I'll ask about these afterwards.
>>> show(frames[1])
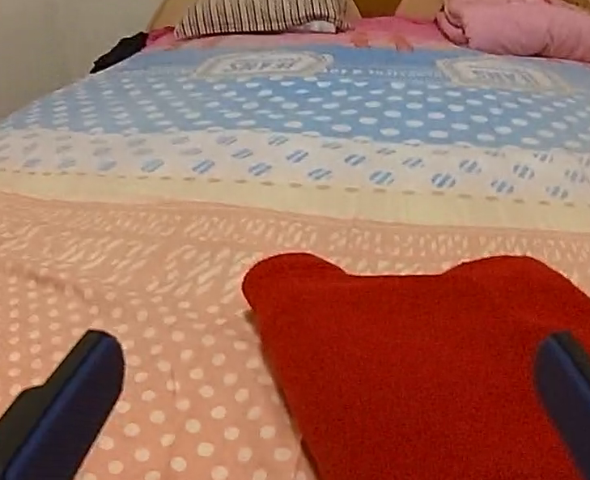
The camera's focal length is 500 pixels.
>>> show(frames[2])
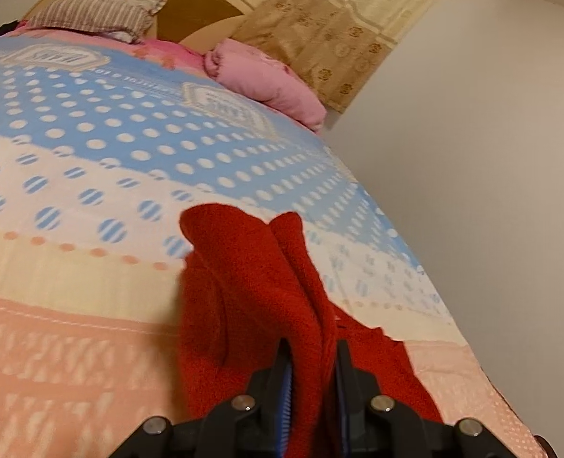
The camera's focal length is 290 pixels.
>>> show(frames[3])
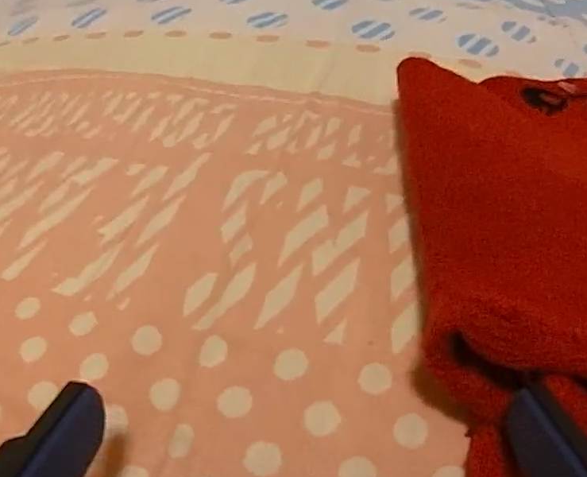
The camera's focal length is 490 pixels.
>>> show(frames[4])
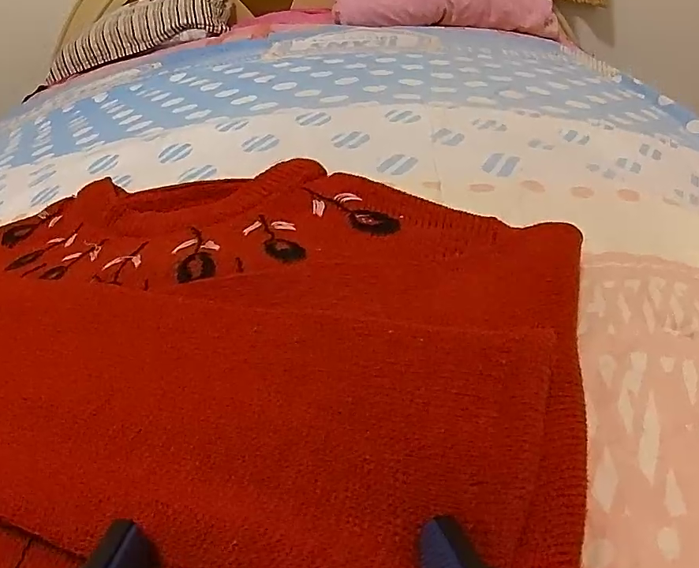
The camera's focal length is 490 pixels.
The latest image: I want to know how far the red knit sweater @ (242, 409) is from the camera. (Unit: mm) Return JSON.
{"answer_mm": 134}
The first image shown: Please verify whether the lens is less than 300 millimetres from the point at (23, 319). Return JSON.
{"answer": false}
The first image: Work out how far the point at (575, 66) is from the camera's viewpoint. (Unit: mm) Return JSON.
{"answer_mm": 1206}
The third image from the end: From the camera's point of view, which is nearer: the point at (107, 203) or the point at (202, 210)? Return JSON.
{"answer": "point at (202, 210)"}
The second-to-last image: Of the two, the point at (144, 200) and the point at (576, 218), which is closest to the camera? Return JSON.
{"answer": "point at (576, 218)"}
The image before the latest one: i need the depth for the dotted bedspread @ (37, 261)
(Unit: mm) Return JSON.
{"answer_mm": 171}
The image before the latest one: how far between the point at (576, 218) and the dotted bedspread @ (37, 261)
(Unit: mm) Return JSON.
{"answer_mm": 197}
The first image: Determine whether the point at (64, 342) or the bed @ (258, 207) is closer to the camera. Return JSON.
{"answer": "point at (64, 342)"}
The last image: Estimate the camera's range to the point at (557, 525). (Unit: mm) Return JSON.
{"answer_mm": 103}
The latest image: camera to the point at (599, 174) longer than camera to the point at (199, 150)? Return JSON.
{"answer": false}
